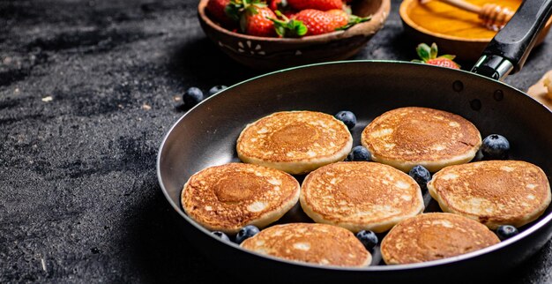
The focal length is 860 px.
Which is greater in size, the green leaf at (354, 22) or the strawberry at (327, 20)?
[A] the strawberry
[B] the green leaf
[A] the strawberry
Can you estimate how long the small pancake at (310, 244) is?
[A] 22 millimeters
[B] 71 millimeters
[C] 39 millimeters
[B] 71 millimeters
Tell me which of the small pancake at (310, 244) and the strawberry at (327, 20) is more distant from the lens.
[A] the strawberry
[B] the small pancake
[A] the strawberry
